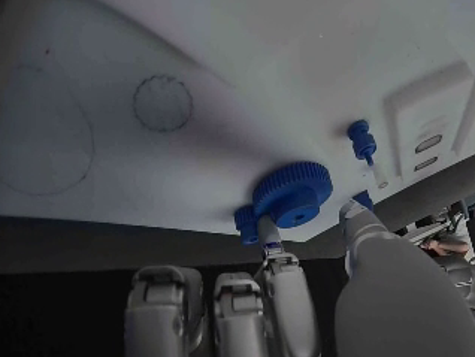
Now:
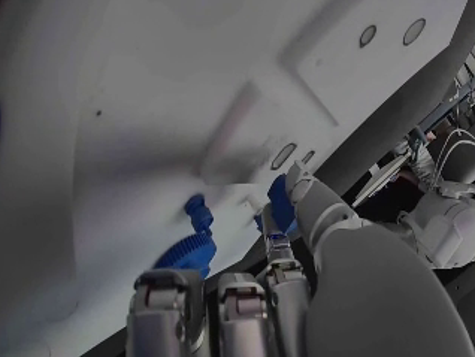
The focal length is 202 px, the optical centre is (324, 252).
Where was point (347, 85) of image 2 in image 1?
out of view
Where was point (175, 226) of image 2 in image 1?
[326, 142]
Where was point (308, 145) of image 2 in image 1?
[438, 153]
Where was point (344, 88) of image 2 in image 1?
out of view
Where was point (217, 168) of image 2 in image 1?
[412, 108]
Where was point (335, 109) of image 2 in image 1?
[471, 133]
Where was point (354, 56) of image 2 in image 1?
out of view
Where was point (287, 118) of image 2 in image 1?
[457, 113]
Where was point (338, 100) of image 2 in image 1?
out of view
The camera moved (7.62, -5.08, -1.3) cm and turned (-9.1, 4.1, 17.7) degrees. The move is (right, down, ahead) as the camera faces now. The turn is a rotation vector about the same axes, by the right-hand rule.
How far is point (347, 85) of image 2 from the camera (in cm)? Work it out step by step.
In image 1: out of view, so can't triangulate
Depth by eye ≈ 12.3 cm
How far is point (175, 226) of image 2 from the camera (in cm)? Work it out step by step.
In image 1: (326, 142)
Lens distortion: too large to triangulate
Depth by eye ≈ 11.4 cm
